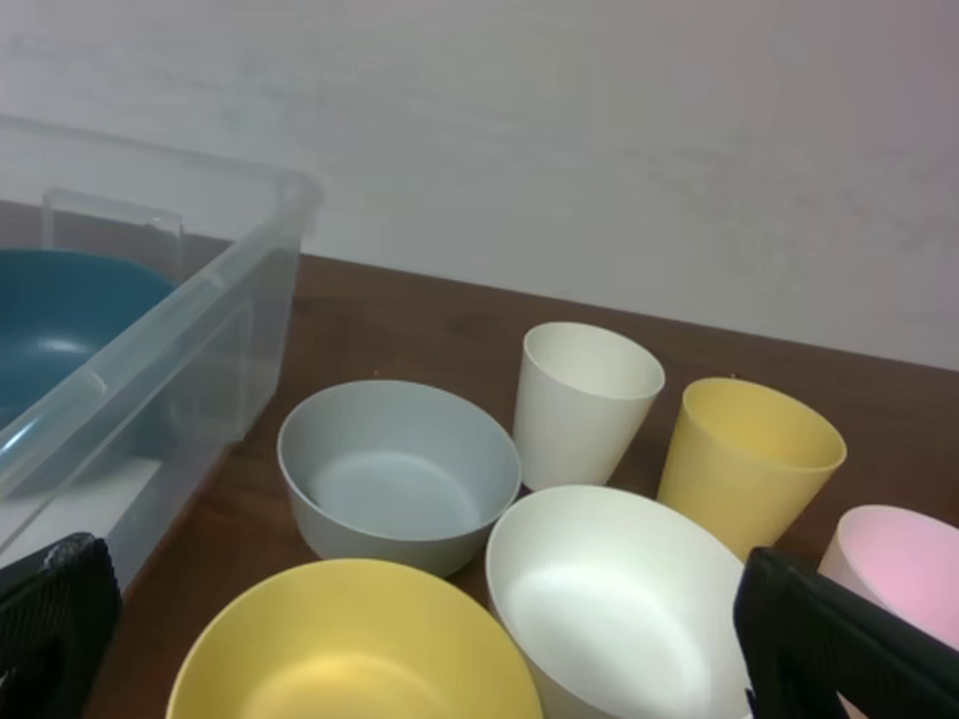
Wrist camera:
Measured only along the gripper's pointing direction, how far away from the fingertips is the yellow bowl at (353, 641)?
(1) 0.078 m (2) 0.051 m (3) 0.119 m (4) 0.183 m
3
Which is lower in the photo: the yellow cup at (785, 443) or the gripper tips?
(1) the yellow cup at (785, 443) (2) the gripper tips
2
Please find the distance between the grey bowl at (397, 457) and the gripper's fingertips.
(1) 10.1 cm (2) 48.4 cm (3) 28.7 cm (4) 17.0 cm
3
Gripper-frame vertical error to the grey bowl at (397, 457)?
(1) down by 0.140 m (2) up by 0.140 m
1
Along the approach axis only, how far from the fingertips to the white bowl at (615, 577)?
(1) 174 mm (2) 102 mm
1
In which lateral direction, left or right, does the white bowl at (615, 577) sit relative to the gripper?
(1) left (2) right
2
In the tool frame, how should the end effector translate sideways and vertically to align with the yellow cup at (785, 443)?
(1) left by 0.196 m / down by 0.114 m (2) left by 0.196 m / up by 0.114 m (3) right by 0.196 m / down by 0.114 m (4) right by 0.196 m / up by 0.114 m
3
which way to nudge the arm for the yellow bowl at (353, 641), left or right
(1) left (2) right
1
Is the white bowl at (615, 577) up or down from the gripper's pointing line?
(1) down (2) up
1
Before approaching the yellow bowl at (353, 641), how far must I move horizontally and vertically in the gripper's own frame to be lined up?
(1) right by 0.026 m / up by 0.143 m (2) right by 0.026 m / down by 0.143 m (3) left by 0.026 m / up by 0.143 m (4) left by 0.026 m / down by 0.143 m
4
